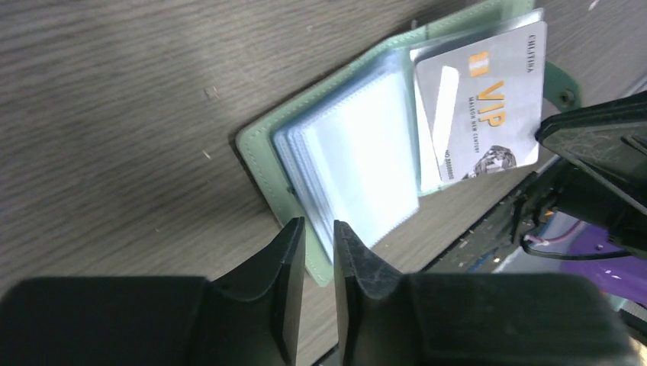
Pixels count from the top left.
<question>Along the horizontal axis, is the gripper to the left of the card holder at (255, 142)? Return a boolean.</question>
<answer>False</answer>
<question>Does the silver VIP card have to be shifted right or left in the frame to come in line with the gripper?</question>
<answer>Left</answer>
<question>In image coordinates, must the silver VIP card move up or down to reach the card holder at (255, 142)?</question>
<answer>Down</answer>
